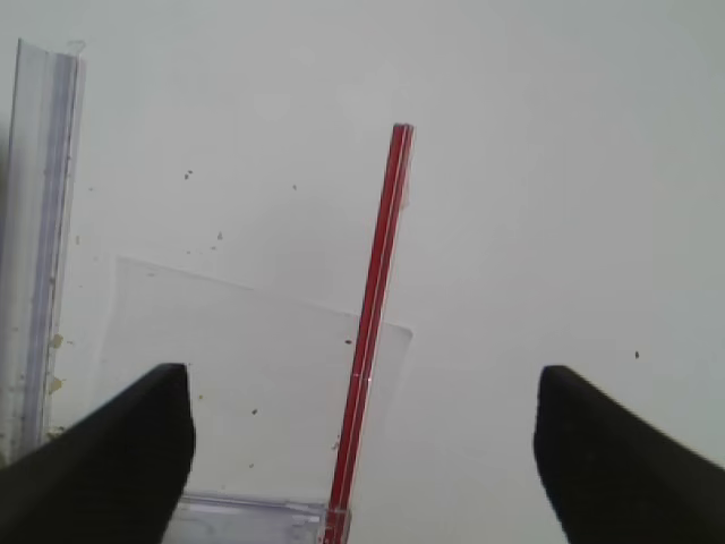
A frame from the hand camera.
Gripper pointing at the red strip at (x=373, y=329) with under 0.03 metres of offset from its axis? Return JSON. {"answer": false}
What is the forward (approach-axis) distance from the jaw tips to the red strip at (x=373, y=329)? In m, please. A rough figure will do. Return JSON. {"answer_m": 0.16}
